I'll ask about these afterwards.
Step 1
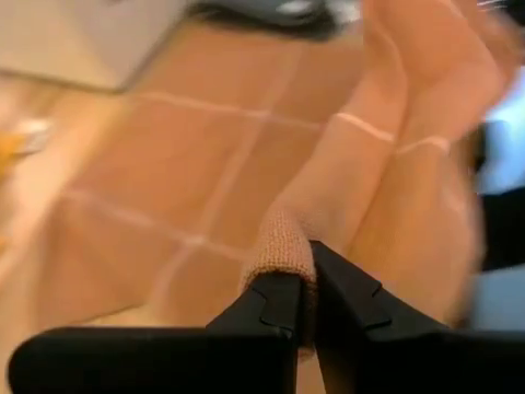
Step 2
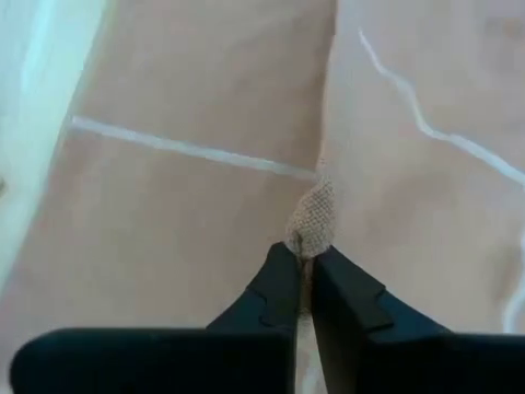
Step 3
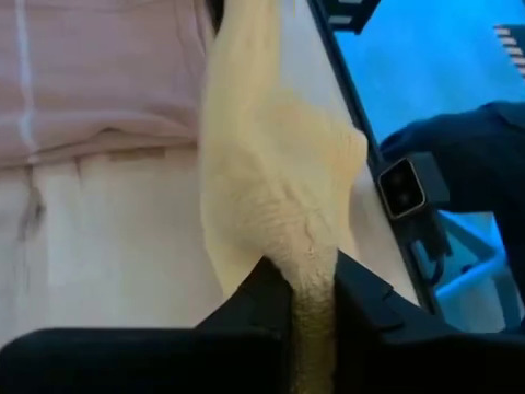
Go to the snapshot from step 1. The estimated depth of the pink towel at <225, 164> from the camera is 15.9in.
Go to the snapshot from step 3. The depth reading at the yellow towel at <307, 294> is 3.1in.
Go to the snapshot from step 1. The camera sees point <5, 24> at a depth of 17.9in.
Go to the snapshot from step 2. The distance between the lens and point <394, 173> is 8.8in.
